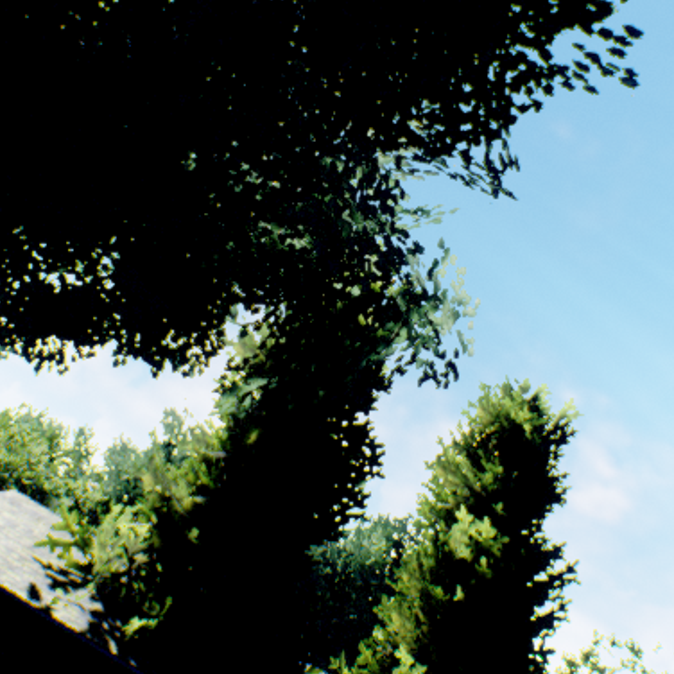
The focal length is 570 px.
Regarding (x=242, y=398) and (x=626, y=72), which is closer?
(x=626, y=72)

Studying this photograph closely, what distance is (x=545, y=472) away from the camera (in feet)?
104

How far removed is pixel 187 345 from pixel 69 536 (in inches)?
288

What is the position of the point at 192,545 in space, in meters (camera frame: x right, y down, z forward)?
(-4.00, 5.70, 17.23)

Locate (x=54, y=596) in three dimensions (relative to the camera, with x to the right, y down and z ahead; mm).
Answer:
(-6748, 6080, 15065)

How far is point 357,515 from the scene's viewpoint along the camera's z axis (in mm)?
20480

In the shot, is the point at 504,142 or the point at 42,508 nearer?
the point at 504,142

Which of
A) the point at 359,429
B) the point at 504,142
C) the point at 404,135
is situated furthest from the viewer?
the point at 359,429

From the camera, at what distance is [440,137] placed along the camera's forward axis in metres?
9.84

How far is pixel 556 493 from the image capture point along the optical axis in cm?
3061

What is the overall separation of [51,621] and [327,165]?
13.4 metres

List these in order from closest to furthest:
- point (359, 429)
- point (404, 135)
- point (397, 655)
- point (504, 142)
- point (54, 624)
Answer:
point (404, 135) → point (504, 142) → point (54, 624) → point (359, 429) → point (397, 655)

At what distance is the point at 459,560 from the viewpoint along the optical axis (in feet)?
94.2

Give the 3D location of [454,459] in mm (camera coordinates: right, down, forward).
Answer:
(6198, 6239, 31178)

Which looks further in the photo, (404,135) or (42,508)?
(42,508)

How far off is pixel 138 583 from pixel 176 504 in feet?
9.25

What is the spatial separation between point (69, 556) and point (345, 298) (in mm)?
10659

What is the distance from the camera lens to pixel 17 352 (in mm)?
17480

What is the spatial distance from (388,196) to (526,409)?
2468 centimetres

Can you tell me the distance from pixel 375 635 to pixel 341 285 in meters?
19.0

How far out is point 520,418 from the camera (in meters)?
32.1

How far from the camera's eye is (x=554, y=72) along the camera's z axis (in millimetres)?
10310

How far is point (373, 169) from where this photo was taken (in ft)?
37.8
